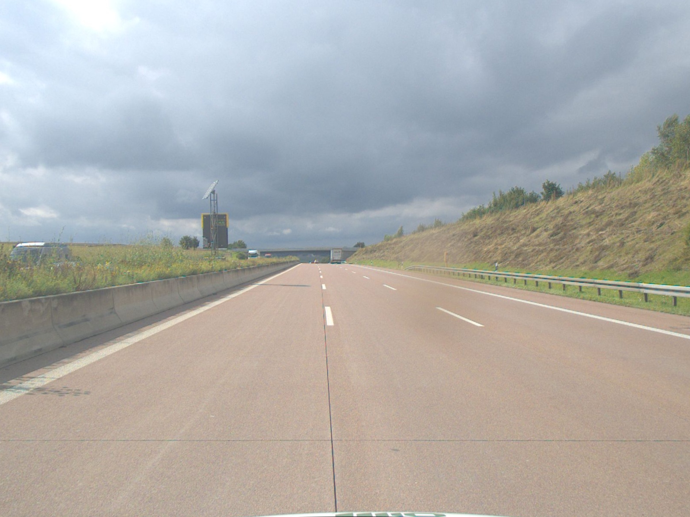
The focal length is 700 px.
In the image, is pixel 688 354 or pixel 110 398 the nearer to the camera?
pixel 110 398

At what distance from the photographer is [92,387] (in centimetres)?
803

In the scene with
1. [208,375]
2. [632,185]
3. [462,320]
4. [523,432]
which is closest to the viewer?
[523,432]

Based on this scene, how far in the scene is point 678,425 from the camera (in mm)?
6411

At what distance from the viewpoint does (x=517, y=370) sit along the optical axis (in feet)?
31.0

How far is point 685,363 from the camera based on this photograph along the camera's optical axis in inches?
406

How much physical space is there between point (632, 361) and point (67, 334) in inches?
364

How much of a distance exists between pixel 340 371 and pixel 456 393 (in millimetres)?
1970

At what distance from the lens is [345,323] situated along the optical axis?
52.7ft

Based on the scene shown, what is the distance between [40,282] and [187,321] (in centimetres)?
455

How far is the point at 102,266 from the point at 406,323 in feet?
24.4

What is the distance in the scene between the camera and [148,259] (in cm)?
2112

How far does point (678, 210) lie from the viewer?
38.2m

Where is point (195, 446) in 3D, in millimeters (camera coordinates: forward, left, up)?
(5644, 1206, -1450)

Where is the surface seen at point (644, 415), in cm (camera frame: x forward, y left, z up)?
(683, -295, -148)

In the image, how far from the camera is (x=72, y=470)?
494 cm

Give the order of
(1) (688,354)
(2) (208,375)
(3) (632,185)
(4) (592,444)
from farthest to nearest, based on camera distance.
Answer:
(3) (632,185)
(1) (688,354)
(2) (208,375)
(4) (592,444)

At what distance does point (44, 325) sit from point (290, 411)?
6.20 meters

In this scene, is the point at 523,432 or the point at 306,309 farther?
the point at 306,309

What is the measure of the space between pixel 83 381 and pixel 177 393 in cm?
151

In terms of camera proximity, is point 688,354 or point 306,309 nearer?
point 688,354

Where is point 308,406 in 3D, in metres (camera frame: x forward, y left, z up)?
(7.12, 0.37, -1.44)

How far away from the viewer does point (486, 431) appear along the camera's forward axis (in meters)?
6.07
